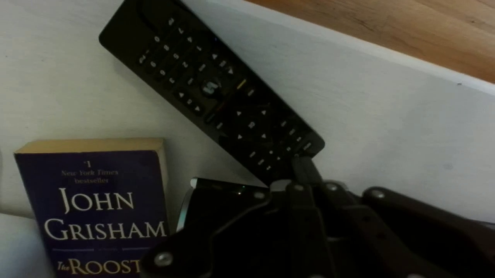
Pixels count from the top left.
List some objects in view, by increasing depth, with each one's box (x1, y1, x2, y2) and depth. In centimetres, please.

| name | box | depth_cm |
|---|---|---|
| black remote control | [99, 0, 324, 185] | 17.9 |
| blue paperback book | [14, 138, 169, 278] | 21.6 |

